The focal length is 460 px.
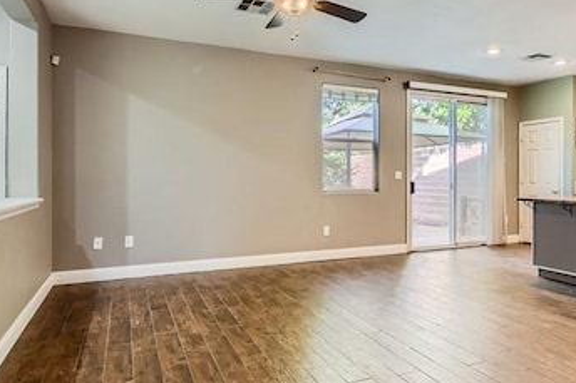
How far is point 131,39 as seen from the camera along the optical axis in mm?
5085

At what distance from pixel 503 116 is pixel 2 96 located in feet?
21.5

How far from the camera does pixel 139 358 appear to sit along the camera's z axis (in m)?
2.95

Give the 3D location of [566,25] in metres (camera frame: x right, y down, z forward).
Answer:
(2.77, -1.65, 4.19)

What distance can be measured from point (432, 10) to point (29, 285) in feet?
13.4

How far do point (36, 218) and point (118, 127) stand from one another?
134 cm

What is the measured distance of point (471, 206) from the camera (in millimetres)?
6957

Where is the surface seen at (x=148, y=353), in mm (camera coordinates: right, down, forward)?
(-850, 1011, 3019)

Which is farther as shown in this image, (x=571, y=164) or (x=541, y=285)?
(x=571, y=164)

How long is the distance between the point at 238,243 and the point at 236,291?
3.78ft

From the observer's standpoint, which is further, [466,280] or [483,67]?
[483,67]

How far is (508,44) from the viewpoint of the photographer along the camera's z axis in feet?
16.0

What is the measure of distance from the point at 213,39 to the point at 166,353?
11.2 ft

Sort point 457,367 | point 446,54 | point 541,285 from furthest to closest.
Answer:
point 446,54, point 541,285, point 457,367

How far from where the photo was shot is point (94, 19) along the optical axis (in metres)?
4.62

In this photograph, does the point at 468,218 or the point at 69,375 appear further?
the point at 468,218

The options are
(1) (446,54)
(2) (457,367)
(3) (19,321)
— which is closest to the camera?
(2) (457,367)

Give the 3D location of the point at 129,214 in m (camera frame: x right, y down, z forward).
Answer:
(-1.65, 0.24, 5.12)

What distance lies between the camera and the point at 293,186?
227 inches

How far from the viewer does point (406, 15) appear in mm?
4132

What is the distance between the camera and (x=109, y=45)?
198 inches

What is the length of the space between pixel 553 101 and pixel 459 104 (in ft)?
4.65

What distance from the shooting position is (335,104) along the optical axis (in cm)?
604
